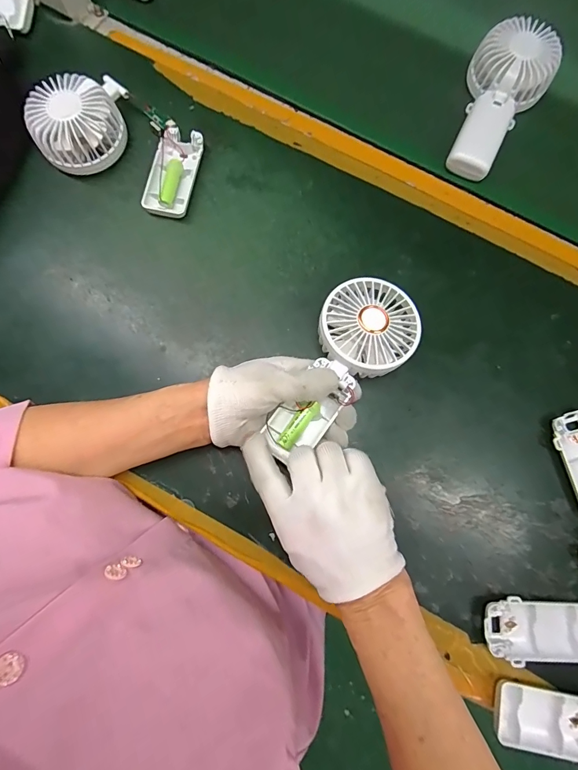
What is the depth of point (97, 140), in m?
0.367
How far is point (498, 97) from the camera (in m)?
0.391
